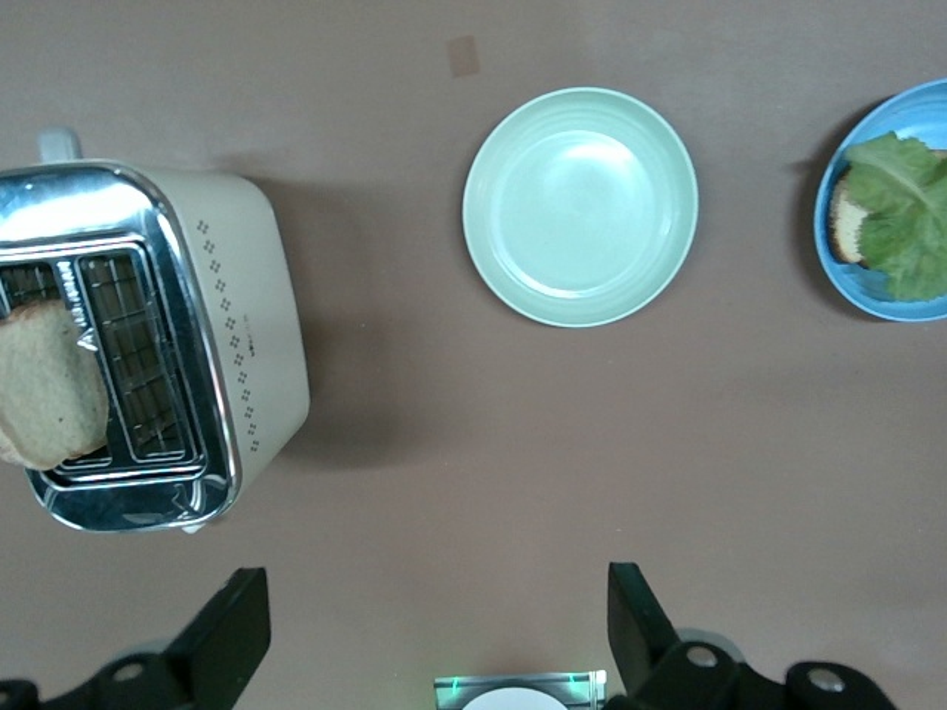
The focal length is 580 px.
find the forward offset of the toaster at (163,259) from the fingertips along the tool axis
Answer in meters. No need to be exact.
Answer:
Approx. 0.20 m.
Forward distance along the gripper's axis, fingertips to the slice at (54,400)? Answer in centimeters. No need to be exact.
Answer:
Roughly 20 cm.
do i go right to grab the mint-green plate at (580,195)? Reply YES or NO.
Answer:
YES
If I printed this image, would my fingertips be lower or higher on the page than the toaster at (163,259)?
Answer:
The fingertips are lower in the image.
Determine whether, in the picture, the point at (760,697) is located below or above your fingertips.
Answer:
The point at (760,697) appears below the fingertips in the picture.
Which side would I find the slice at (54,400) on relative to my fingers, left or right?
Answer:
From what I can see, left.
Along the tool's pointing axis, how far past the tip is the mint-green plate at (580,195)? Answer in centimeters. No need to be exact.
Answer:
Approx. 35 cm.
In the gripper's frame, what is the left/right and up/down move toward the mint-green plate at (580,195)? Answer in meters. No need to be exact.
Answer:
Move the gripper 0.10 m to the right and 0.18 m up.
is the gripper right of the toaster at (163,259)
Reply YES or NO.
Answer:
YES
